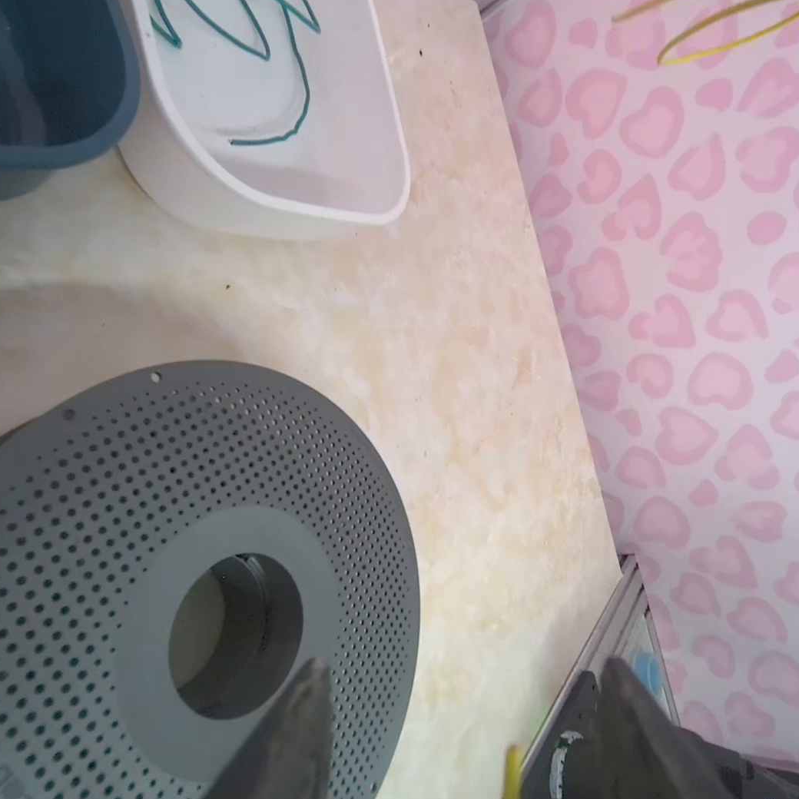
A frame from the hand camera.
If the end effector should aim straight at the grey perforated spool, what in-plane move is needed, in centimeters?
Left by 12.3 centimeters / down by 5.2 centimeters
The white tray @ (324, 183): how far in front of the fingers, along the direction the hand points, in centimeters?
32.2 centimeters
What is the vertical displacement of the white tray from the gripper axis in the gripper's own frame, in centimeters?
Up by 4.8 centimeters
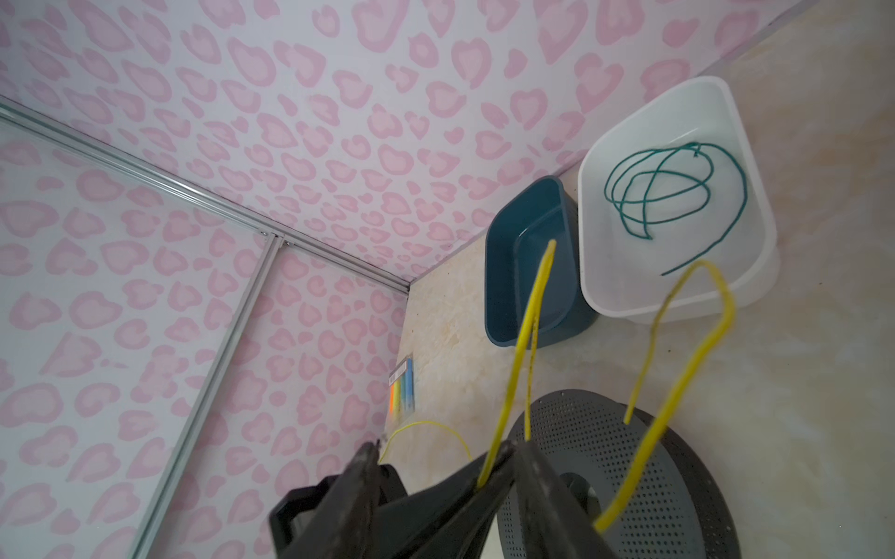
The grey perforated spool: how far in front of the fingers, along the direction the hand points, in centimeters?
14.3 centimeters
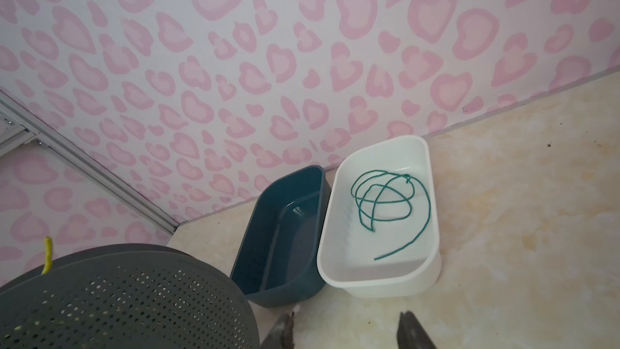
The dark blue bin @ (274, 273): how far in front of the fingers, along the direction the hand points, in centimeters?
27.9 centimeters
